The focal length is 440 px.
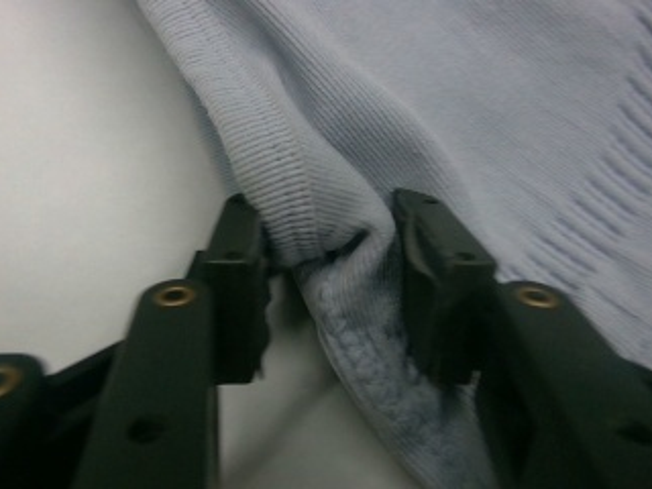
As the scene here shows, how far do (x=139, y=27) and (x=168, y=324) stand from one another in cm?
12.0

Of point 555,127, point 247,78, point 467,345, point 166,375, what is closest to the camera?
point 166,375

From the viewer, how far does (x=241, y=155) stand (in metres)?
0.095

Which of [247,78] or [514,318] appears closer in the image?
[514,318]

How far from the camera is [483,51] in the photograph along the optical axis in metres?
0.141

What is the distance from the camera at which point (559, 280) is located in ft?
0.362

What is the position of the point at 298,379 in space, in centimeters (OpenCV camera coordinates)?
(-0.6, 3.1, 10.0)

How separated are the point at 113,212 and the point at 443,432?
0.304 ft

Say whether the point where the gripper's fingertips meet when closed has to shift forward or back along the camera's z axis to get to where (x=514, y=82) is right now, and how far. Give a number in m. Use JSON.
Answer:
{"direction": "forward", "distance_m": 0.028}

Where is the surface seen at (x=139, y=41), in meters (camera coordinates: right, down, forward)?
(-0.060, -0.066, 0.139)

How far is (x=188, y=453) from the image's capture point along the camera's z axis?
47 mm

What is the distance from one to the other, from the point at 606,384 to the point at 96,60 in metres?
0.151

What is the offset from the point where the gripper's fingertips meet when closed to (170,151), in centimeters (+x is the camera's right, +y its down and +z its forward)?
(-4.7, -2.8, 1.0)

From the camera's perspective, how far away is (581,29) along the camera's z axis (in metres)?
0.145

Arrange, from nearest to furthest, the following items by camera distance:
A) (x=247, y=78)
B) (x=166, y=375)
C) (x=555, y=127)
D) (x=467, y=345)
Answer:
(x=166, y=375)
(x=467, y=345)
(x=247, y=78)
(x=555, y=127)

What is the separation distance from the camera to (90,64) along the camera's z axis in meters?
0.132

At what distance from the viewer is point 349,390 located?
0.302ft

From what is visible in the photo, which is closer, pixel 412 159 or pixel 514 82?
pixel 412 159

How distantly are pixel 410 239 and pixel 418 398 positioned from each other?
1.23 inches

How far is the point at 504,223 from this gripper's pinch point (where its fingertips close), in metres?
0.043

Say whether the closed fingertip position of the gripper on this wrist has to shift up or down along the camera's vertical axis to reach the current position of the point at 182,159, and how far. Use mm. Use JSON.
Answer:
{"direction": "up", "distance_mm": 26}

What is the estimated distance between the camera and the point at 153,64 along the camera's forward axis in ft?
0.446

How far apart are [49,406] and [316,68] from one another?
8.6cm

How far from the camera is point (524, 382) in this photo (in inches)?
2.48

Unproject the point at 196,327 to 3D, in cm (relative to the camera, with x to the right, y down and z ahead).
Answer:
(-1.9, 1.2, 6.5)

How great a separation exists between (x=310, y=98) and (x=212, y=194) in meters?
0.037
